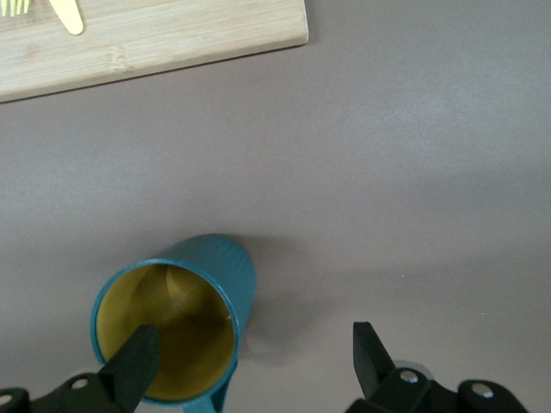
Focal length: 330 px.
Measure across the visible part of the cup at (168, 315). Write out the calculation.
Actual size: about 8.3 cm
Edge pixels: (97, 297), (243, 334)
Size in pixels = sqrt((243 - 97)^2 + (334 - 297)^2) = 151 px
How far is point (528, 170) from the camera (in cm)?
24.4
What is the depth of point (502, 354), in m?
0.256
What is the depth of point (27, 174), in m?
0.268
